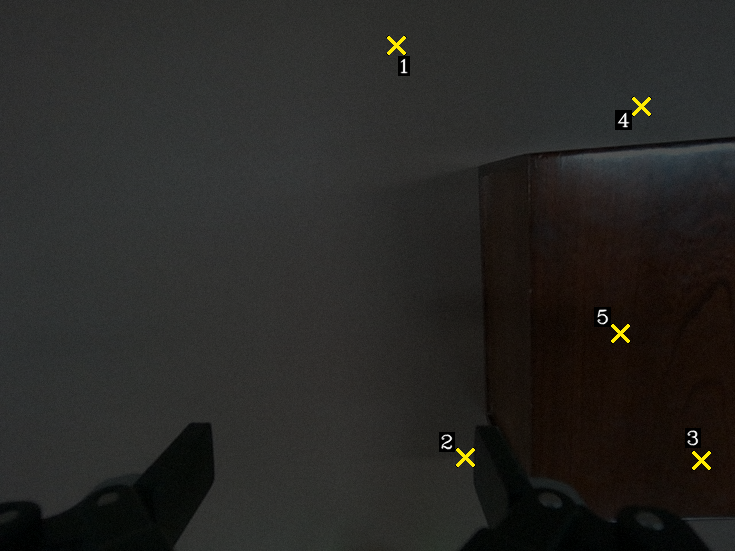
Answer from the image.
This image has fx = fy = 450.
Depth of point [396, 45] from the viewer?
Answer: Roughly 54.3 centimetres.
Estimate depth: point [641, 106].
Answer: Its depth is about 54.3 centimetres.
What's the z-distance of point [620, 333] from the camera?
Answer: Point [620, 333] sits about 38.3 centimetres away.
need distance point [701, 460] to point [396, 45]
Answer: That's roughly 54.6 centimetres.
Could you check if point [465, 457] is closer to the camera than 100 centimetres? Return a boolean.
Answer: True
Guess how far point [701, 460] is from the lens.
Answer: The camera is 40.3 centimetres from point [701, 460].
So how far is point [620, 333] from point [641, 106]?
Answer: They're about 32.7 centimetres apart.
